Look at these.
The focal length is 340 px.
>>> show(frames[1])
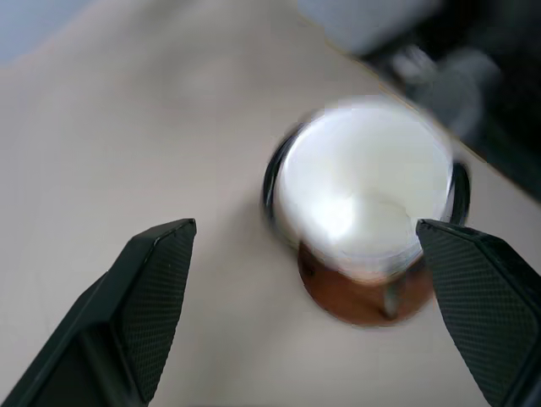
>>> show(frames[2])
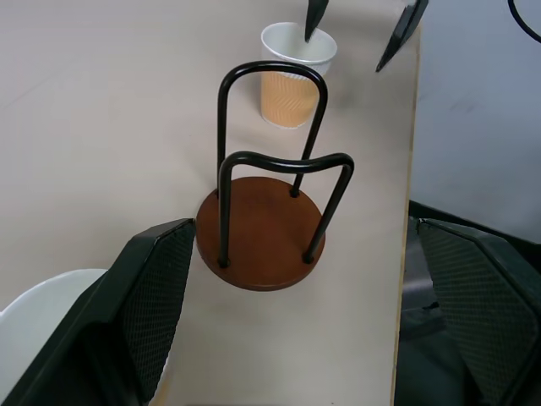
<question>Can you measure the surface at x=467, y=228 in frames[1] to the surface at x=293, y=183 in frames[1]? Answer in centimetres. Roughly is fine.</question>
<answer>10 cm</answer>
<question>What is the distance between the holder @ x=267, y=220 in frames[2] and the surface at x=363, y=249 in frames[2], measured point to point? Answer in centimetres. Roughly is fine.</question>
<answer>8 cm</answer>
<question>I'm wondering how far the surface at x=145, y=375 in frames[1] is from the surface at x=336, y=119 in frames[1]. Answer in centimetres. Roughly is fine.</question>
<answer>15 cm</answer>
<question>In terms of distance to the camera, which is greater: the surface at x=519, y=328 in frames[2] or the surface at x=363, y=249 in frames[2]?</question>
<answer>the surface at x=363, y=249 in frames[2]</answer>
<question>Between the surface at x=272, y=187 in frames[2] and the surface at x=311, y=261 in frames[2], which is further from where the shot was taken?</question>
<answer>the surface at x=272, y=187 in frames[2]</answer>
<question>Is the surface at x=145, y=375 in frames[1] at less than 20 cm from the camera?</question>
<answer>yes</answer>
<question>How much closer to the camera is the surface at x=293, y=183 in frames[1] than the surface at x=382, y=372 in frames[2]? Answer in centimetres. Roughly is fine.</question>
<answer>4 cm</answer>
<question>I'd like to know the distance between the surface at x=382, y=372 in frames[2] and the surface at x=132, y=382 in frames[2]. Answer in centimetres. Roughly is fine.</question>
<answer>20 cm</answer>
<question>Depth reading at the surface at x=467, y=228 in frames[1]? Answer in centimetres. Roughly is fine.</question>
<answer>9 cm</answer>
